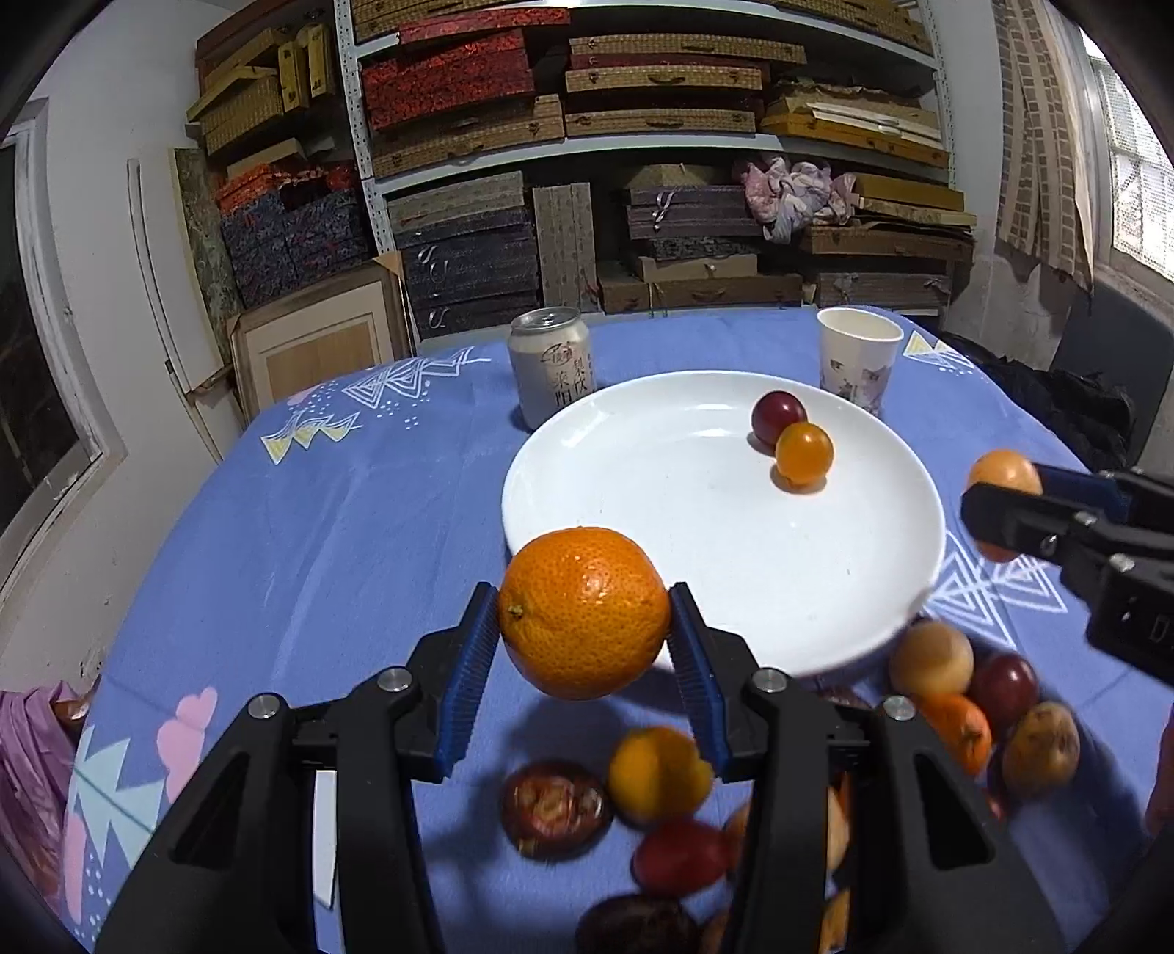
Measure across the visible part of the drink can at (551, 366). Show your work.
True size ≈ 6.1 cm
Edges: (513, 374), (593, 359)
Size in pixels = √((593 − 513)² + (374 − 359)²) = 81 px
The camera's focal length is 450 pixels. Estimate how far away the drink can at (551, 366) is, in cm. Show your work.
Depth = focal length × true size / size in pixels = 450 × 6.1 / 81 = 33.9 cm
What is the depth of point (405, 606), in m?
0.236
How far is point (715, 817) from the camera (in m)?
0.131
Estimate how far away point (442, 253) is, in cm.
112.3
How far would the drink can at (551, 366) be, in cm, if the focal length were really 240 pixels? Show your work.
Depth = focal length × true size / size in pixels = 240 × 6.1 / 81 = 18.1 cm
